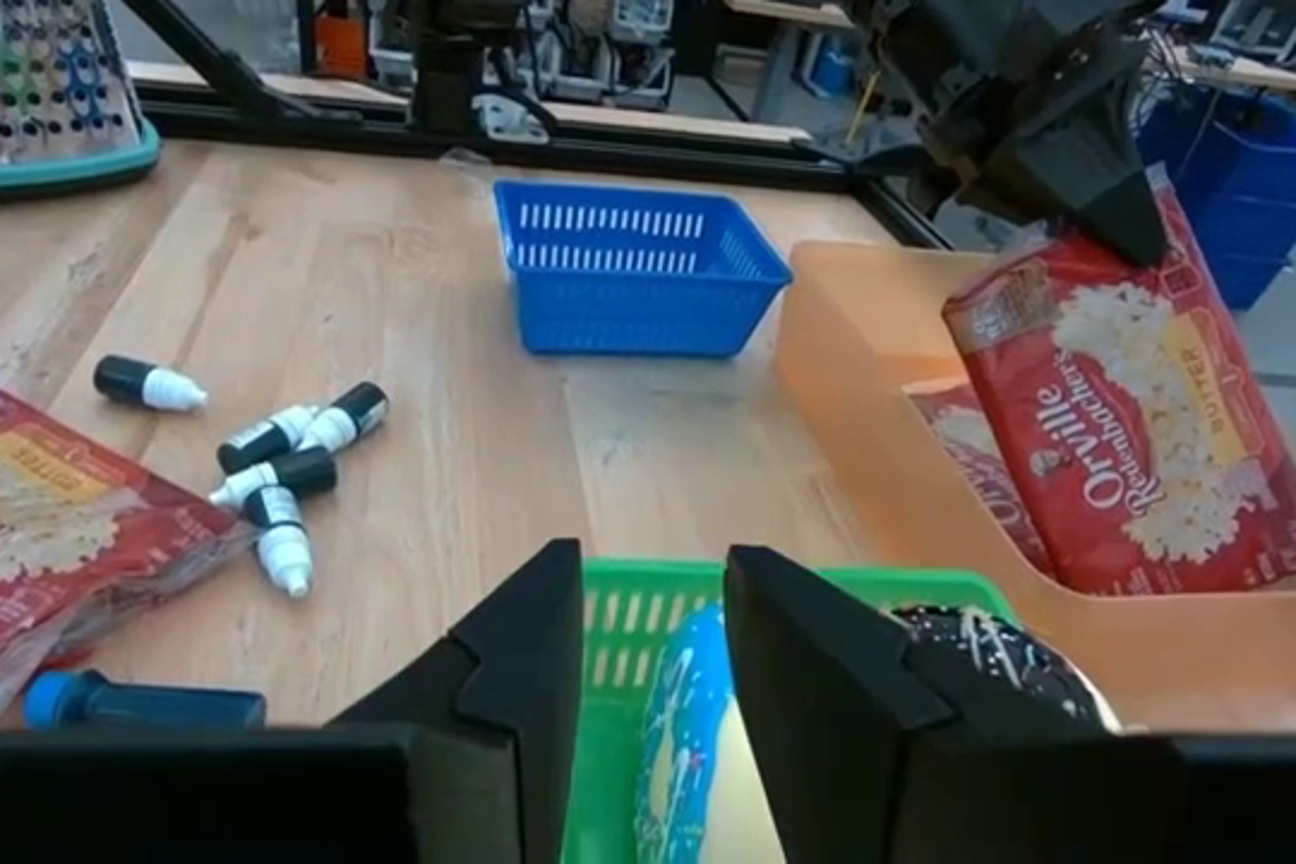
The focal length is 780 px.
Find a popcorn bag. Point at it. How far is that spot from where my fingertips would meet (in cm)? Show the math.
Where the fingertips would meet: pixel (650, 568), depth ≈ 10.9 cm
Popcorn bag: pixel (1112, 411), depth ≈ 29.8 cm
Ahead = object depth − fingertip depth = 29.8 − 10.9 = 18.9 cm
Right of the fingertips ≈ 19.7 cm
Down from the fingertips ≈ -2.8 cm
Total distance = √(ahead² + right² + down²) = √(18.9² + 19.7² + (-2.8)²) = 27.4 cm
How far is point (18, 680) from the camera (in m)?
0.224
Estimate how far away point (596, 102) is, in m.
2.124
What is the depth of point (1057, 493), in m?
0.297
